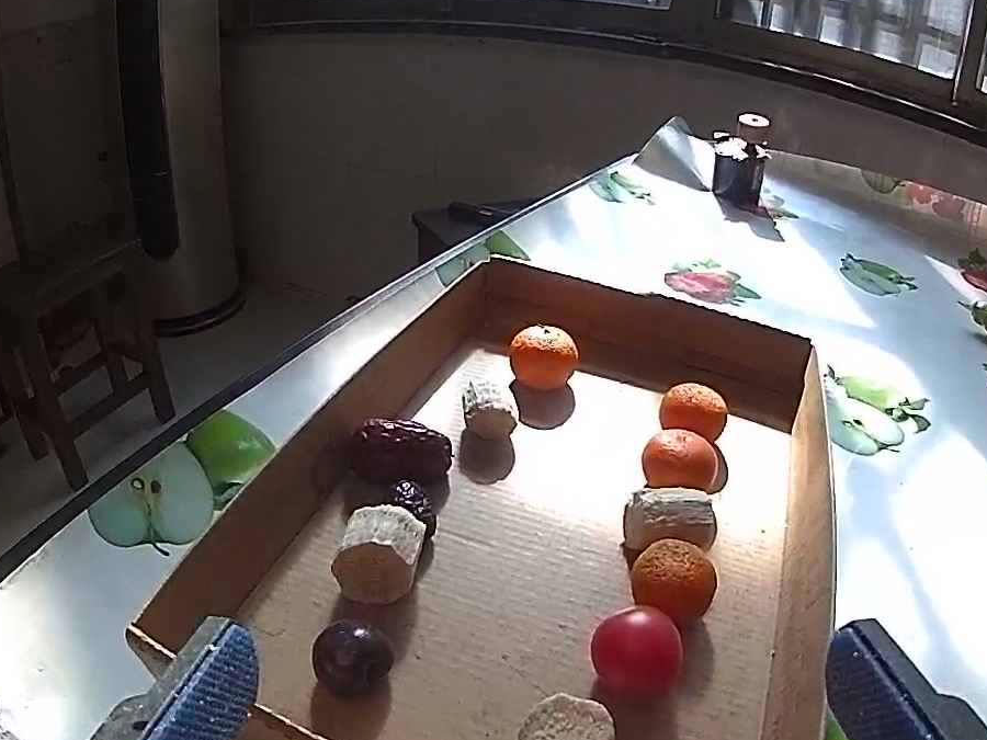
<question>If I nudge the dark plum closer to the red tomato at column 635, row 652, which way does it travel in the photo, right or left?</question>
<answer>right</answer>
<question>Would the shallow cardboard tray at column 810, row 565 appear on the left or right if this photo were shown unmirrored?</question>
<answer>right</answer>
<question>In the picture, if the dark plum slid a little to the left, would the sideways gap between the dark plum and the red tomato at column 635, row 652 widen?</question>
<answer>yes</answer>
